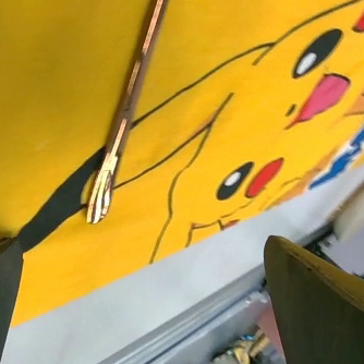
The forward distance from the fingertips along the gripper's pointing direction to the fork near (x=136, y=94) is 3.1 centimetres.
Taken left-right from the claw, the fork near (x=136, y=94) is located 0.2 centimetres to the left.
